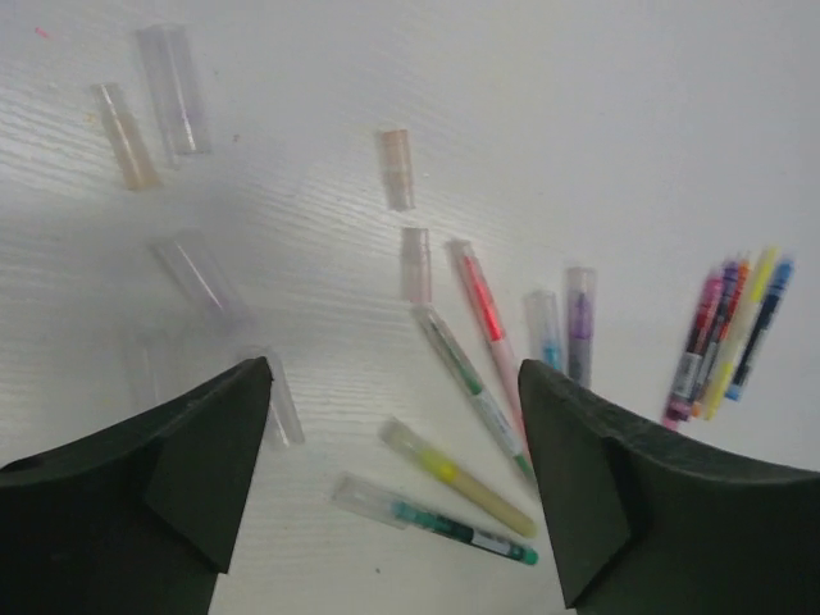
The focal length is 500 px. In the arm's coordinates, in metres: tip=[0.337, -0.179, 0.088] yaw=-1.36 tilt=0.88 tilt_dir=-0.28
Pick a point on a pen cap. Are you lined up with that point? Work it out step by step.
Pen cap: pixel (356, 496)
Where the gripper would land if lowered vertically: (316, 333)
Gap right in the picture ≈ 0.019 m
Gap up in the picture ≈ -0.081 m
Picture right, in the arm's axes = (cos(yaw), sin(yaw)) = (cos(-1.36), sin(-1.36)) = (0.209, -0.978)
Picture up, in the arm's axes = (-sin(yaw), cos(yaw)) = (0.978, 0.209)
Move = gap right × picture right + gap up × picture up = 0.019 × (0.209, -0.978) + (-0.081) × (0.978, 0.209) = (-0.075, -0.036) m
Target = tip + move = (0.337, -0.179) + (-0.075, -0.036) = (0.262, -0.215) m
Length of the move = √((-0.075)² + (-0.036)²) = 0.083 m
Lined up (within 0.02 m)? 0.083 ≥ 0.02, so no
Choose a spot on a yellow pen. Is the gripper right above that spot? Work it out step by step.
Yellow pen: pixel (752, 295)
Where the gripper would land if lowered vertically: (316, 333)
Gap right in the picture ≈ 0.329 m
Gap up in the picture ≈ -0.003 m
Picture right, in the arm's axes = (cos(yaw), sin(yaw)) = (cos(-1.36), sin(-1.36)) = (0.209, -0.978)
Picture up, in the arm's axes = (-sin(yaw), cos(yaw)) = (0.978, 0.209)
Move = gap right × picture right + gap up × picture up = 0.329 × (0.209, -0.978) + (-0.003) × (0.978, 0.209) = (0.066, -0.322) m
Target = tip + move = (0.337, -0.179) + (0.066, -0.322) = (0.403, -0.501) m
Length of the move = √(0.066² + (-0.322)²) = 0.329 m
Lined up (within 0.02 m)? 0.329 ≥ 0.02, so no
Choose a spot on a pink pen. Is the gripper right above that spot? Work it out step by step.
Pink pen: pixel (468, 265)
Where the gripper would land if lowered vertically: (316, 333)
Gap right in the picture ≈ 0.074 m
Gap up in the picture ≈ 0.026 m
Picture right, in the arm's axes = (cos(yaw), sin(yaw)) = (cos(-1.36), sin(-1.36)) = (0.209, -0.978)
Picture up, in the arm's axes = (-sin(yaw), cos(yaw)) = (0.978, 0.209)
Move = gap right × picture right + gap up × picture up = 0.074 × (0.209, -0.978) + 0.026 × (0.978, 0.209) = (0.041, -0.067) m
Target = tip + move = (0.337, -0.179) + (0.041, -0.067) = (0.378, -0.246) m
Length of the move = √(0.041² + (-0.067)²) = 0.079 m
Lined up (within 0.02 m)? 0.079 ≥ 0.02, so no
